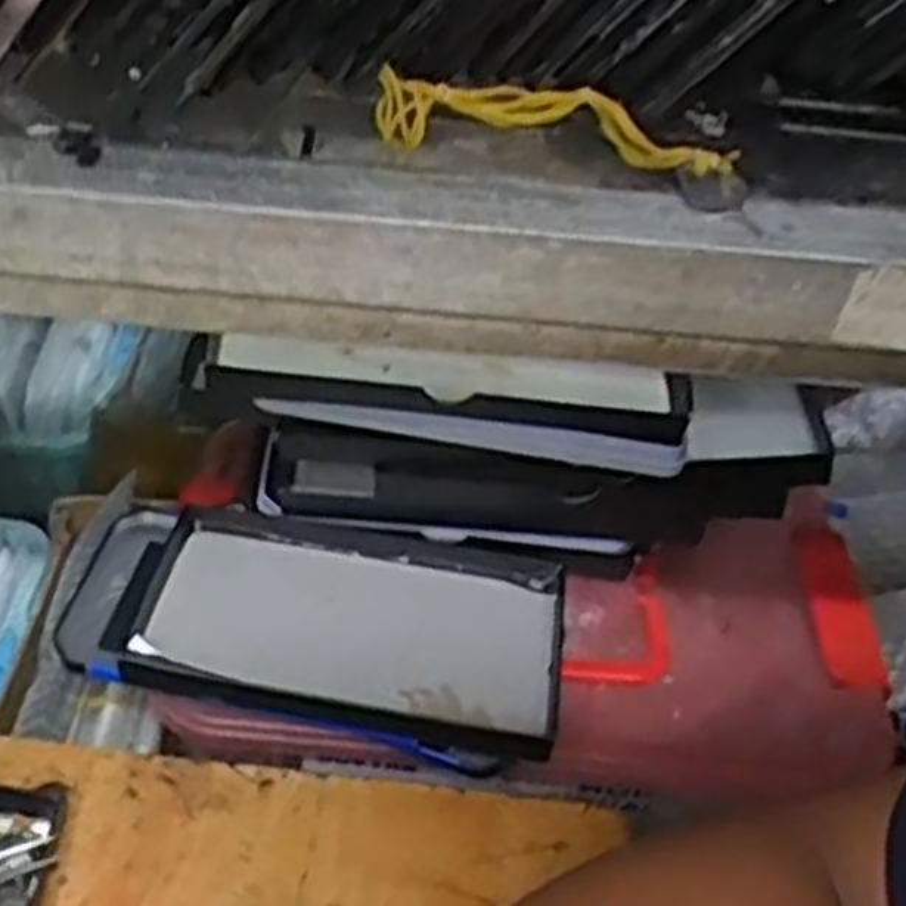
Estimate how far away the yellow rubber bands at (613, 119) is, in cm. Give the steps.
Endpoints: (372, 110), (738, 151)
Real span ≈ 9.5 cm
Span in pixels = √((738 − 372)² + (151 − 110)²) = 368 px
Focal length ≈ 1180 px
Depth = focal length × real span / span in pixels = 1180 × 9.5 / 368 = 30.5 cm
